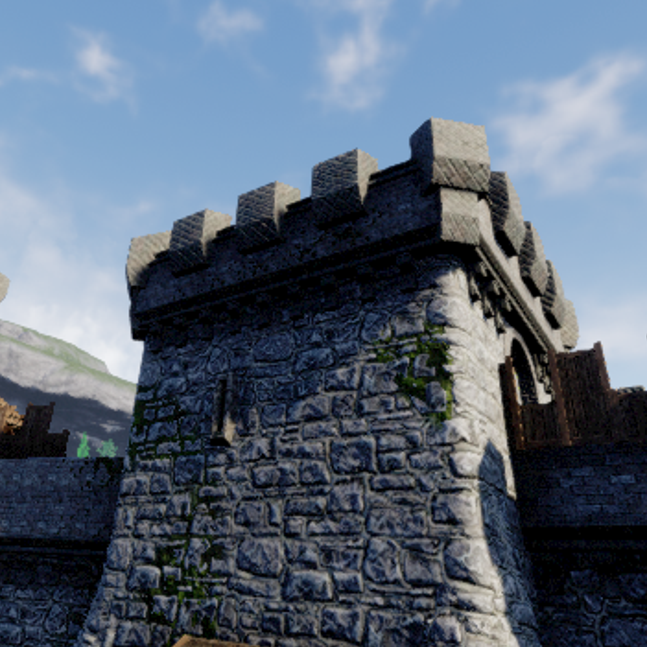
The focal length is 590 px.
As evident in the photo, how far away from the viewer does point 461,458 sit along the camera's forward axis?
11853mm

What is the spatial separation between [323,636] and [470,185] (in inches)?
393

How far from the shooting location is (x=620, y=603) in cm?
1260

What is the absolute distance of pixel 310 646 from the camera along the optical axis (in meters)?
11.8

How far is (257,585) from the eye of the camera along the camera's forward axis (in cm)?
1284

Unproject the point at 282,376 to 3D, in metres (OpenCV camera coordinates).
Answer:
(-1.08, 1.31, 14.69)

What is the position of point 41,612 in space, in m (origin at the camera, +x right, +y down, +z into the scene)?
(-8.70, 8.88, 17.50)

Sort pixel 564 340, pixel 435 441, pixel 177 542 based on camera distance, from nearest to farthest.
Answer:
pixel 435 441, pixel 177 542, pixel 564 340

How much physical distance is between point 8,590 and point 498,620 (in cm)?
1533

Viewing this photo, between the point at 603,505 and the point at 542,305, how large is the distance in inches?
311

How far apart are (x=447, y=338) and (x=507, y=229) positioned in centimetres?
418

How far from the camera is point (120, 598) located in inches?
571

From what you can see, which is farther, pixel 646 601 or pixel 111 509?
pixel 111 509

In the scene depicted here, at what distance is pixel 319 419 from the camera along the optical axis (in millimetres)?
13686

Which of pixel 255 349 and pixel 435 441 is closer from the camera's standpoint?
pixel 435 441

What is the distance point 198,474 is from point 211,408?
5.65ft

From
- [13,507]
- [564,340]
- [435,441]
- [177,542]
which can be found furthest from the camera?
[564,340]

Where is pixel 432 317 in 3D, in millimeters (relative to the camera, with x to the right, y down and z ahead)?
(2283, -140, 13278)

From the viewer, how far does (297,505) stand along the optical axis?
43.0ft

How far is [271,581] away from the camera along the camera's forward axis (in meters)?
12.7

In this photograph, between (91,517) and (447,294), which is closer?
(447,294)

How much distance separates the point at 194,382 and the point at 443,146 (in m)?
8.82

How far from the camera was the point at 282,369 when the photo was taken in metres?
14.8
